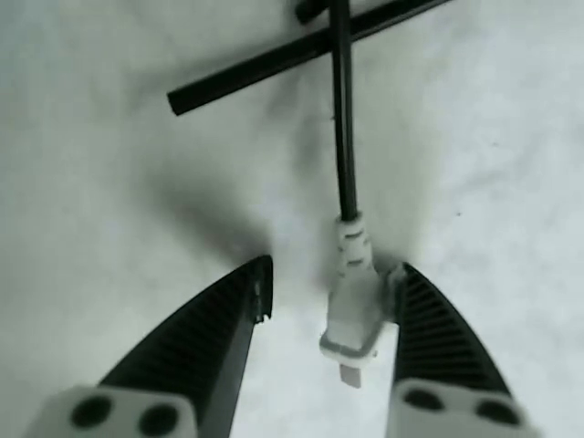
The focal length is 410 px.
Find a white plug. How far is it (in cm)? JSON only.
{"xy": [349, 339], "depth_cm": 12.8}
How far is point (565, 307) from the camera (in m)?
0.13
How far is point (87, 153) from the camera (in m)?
0.12
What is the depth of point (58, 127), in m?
0.11
